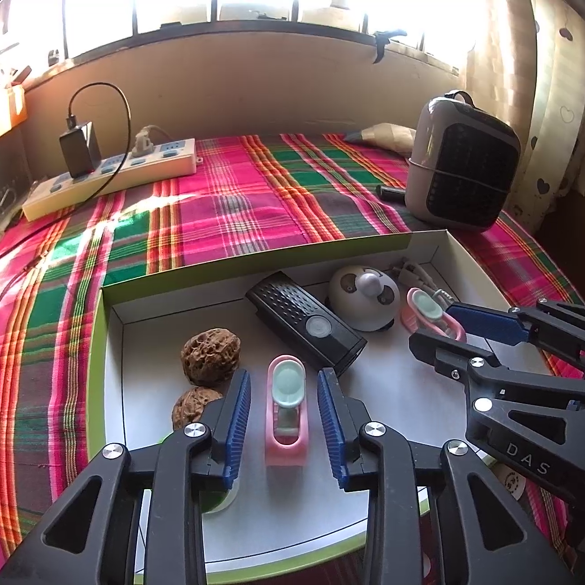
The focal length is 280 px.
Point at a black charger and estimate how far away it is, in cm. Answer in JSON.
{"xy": [112, 176], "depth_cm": 25.3}
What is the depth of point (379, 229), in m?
0.24
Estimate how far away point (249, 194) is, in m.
0.26
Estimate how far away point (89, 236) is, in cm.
21.6
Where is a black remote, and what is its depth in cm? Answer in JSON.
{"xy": [305, 320], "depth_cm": 13.9}
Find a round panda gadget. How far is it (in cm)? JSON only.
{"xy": [364, 297], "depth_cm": 15.6}
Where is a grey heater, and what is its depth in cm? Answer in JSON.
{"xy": [463, 162], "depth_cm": 18.6}
